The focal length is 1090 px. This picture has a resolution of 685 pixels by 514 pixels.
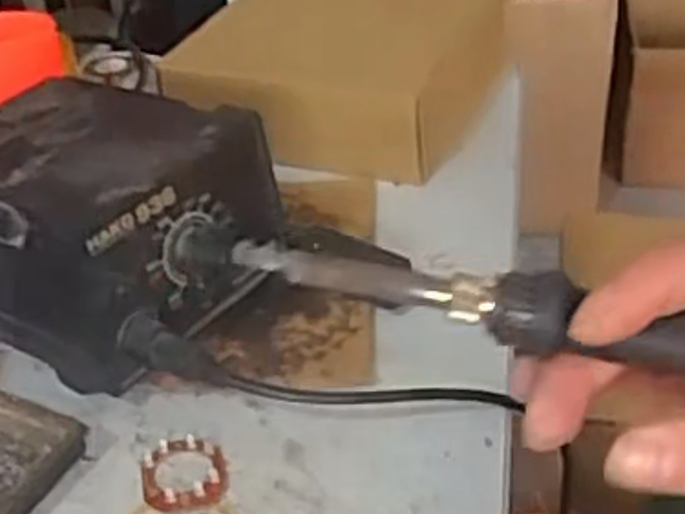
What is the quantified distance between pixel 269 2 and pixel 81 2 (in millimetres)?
1847

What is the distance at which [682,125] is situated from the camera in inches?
74.45

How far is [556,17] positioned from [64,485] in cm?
136.1

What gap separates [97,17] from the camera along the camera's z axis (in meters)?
2.408

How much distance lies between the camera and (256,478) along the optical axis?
419 millimetres

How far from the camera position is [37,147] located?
47.2cm

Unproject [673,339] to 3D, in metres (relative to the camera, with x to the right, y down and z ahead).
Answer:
(0.083, 0.021, 0.279)

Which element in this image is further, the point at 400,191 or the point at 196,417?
the point at 400,191

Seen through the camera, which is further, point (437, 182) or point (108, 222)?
point (437, 182)

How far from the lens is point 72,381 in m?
0.471

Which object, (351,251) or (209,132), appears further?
(351,251)

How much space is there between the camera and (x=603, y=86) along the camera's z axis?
1702 mm

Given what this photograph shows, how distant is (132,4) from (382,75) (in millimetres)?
2011

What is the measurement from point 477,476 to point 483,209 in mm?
199

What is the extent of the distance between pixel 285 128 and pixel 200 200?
6.25 inches

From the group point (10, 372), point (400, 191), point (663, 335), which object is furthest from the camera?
point (400, 191)

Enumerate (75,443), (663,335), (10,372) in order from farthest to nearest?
(10,372) > (75,443) > (663,335)

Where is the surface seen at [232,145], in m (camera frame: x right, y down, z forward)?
(-0.047, -0.047, 0.460)

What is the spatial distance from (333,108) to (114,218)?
0.197 m

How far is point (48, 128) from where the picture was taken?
0.486m

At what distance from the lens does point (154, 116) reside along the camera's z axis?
1.587ft

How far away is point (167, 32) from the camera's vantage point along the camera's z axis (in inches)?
99.73

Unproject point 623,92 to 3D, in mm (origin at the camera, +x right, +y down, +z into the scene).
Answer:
(475, -278, 1869)
